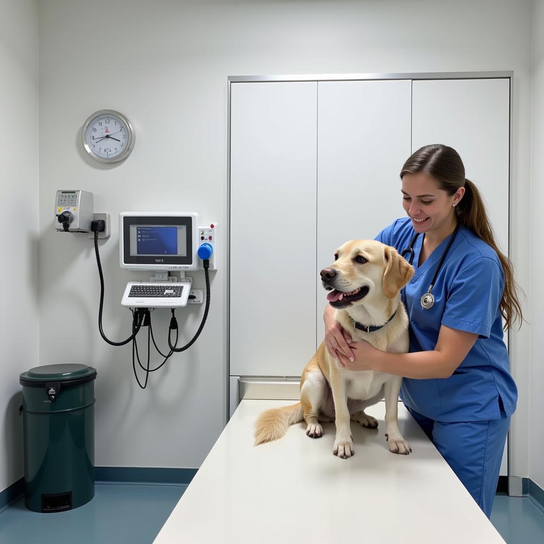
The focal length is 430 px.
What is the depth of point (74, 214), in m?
2.449
